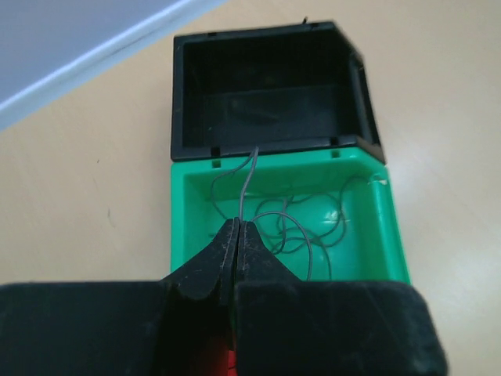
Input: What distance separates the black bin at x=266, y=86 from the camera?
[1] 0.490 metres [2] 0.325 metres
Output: [2]
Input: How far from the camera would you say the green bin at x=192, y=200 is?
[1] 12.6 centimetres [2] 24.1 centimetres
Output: [2]
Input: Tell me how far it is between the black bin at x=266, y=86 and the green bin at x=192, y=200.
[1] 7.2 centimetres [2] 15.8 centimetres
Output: [2]
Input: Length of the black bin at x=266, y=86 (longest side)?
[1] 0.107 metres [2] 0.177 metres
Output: [2]
